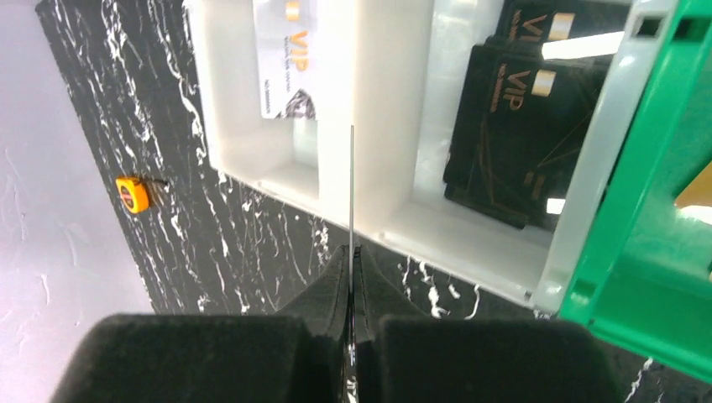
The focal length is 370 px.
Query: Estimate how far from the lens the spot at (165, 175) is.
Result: It's about 51.3 centimeters away.
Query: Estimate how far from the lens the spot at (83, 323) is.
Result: It's about 71.1 centimeters away.
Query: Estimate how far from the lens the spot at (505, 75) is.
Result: It's about 19.8 centimeters away.
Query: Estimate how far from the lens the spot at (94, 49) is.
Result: It's about 51.0 centimeters away.
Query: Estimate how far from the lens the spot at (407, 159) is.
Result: It's about 24.4 centimeters away.
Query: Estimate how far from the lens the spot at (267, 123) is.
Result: It's about 29.4 centimeters away.
